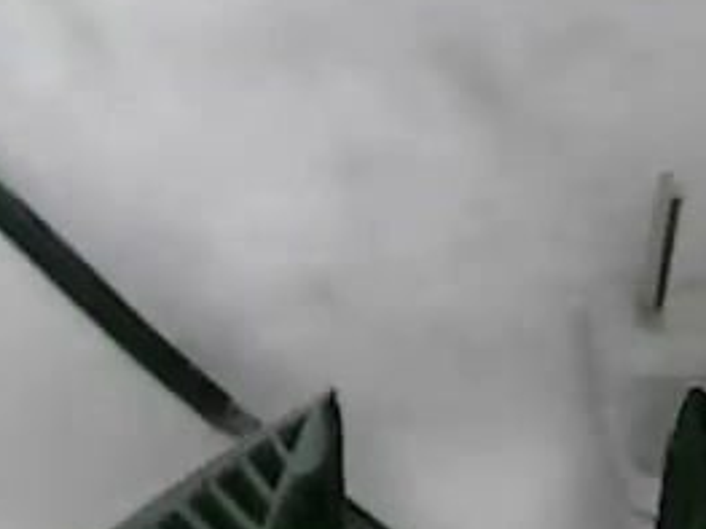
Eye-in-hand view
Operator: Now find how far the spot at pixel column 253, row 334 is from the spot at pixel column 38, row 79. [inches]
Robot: 1.4 inches.
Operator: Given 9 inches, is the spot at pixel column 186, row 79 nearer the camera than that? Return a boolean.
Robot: True
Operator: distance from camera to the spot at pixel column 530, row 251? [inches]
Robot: 5.1 inches.
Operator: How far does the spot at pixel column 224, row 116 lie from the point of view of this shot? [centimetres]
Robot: 12.1 centimetres.
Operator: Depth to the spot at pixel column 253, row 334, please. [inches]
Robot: 5.3 inches.
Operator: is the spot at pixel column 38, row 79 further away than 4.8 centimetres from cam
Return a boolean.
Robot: True
